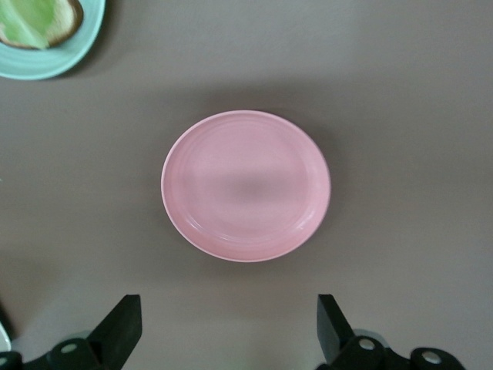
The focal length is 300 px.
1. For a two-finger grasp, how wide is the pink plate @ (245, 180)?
approx. 198mm
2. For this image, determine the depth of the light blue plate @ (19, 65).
approx. 309mm
